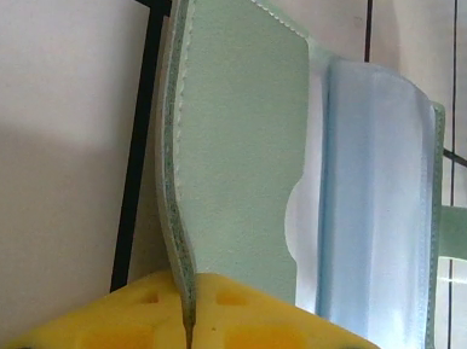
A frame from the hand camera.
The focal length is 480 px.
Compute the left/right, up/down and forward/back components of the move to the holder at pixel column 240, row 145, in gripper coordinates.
right 1.4 cm, up 2.1 cm, forward 2.4 cm
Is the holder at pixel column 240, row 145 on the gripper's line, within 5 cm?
yep
